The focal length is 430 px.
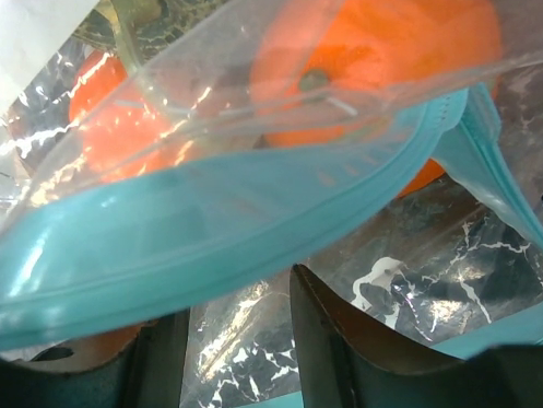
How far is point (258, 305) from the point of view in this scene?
0.760 ft

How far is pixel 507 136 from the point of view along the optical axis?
0.149 metres

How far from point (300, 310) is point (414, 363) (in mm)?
58

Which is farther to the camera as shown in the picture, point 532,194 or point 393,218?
point 393,218

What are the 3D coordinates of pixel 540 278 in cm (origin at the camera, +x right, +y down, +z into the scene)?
(9.4, 2.6, 15.4)

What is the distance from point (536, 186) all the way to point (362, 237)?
0.067 m

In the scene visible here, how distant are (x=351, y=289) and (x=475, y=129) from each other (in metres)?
0.090

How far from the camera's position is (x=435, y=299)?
0.578ft

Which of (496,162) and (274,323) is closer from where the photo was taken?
(496,162)

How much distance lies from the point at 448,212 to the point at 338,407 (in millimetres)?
111

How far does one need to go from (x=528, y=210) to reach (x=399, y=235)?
4.8 centimetres

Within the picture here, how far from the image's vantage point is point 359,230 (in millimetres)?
188

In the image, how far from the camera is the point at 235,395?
0.260 metres

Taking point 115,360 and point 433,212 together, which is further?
point 433,212

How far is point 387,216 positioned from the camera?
18.0 cm

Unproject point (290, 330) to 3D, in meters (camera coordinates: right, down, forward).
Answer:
(0.010, 0.066, 0.223)

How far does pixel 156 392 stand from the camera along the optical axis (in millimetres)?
88

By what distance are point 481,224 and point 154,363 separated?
0.418 ft

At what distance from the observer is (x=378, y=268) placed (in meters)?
0.187

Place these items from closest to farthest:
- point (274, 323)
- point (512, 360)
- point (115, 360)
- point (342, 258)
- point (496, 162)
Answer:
point (512, 360) < point (115, 360) < point (496, 162) < point (342, 258) < point (274, 323)

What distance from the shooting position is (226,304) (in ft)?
0.805

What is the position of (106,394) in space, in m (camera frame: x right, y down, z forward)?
(-0.023, 0.027, 0.057)

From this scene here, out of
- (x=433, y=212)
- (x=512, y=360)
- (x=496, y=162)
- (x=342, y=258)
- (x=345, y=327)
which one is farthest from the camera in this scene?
(x=342, y=258)
